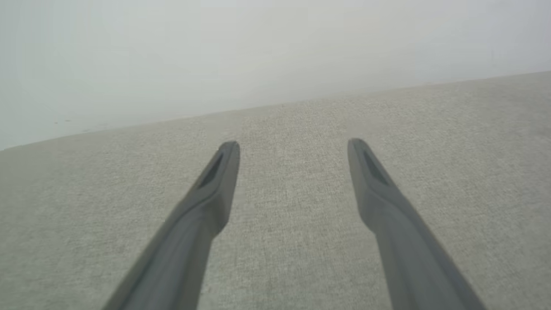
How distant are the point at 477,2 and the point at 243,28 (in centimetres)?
46.0

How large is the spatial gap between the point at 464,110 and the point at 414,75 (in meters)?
0.293

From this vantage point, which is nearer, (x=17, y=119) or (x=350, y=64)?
(x=350, y=64)

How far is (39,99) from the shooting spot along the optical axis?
0.569m

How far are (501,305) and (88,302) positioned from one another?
0.782ft

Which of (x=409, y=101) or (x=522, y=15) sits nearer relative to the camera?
(x=409, y=101)

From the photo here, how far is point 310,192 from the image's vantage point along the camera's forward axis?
0.730 ft

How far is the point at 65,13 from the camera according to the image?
47.3 centimetres

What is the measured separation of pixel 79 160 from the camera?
0.322 meters

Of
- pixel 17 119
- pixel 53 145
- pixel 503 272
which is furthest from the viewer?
pixel 17 119

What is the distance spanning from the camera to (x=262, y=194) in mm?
229

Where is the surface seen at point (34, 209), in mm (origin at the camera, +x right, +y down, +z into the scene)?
(-212, 47, 259)

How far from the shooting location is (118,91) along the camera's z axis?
0.561 m

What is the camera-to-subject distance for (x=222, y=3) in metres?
0.463

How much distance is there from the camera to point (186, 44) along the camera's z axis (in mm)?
504

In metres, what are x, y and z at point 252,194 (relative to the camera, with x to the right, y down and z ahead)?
(-0.018, 0.032, 0.231)

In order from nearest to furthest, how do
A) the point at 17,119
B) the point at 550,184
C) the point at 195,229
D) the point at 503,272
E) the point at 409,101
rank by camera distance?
the point at 195,229
the point at 503,272
the point at 550,184
the point at 409,101
the point at 17,119

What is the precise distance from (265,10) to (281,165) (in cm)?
34.4

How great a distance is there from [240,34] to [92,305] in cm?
44.7

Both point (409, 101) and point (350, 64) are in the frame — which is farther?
point (350, 64)

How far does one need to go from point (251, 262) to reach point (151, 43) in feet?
1.548

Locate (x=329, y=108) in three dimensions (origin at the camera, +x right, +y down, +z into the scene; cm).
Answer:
(7.1, -6.1, 34.5)

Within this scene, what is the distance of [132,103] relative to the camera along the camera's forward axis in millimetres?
575
